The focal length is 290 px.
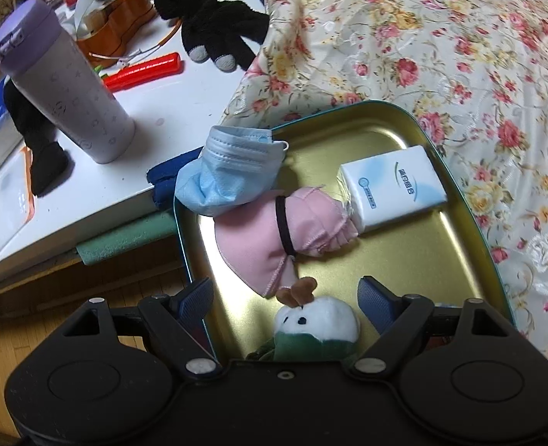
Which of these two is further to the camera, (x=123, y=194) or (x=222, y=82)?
(x=222, y=82)

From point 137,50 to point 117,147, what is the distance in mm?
166

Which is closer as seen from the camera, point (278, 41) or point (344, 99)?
point (278, 41)

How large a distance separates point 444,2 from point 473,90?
0.422 ft

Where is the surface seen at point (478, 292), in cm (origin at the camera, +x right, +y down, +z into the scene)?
(15.7, 5.5, 17.6)

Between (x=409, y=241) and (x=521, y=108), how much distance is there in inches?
5.89

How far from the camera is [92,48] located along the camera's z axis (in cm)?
27.2

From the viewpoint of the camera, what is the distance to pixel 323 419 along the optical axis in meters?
0.047

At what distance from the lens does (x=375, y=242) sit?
0.204m

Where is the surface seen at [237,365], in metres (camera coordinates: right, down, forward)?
(-0.009, 0.035, 0.065)

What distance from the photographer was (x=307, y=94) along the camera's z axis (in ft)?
0.681

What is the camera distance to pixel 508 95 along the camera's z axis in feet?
0.512

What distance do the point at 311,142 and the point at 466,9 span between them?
232 millimetres

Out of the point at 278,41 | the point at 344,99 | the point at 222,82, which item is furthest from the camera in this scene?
the point at 222,82

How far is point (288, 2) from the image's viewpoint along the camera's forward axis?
8.21 inches

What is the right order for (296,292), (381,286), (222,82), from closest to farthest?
(381,286) < (296,292) < (222,82)

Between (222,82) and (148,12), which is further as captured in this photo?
(148,12)

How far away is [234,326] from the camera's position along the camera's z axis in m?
0.198

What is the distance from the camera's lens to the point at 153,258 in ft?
1.664

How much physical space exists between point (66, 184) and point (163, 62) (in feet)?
0.580

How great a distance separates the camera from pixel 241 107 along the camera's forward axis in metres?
0.196

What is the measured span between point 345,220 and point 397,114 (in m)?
0.107

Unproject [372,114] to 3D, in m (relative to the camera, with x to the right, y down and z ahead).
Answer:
(0.081, -0.089, 0.216)
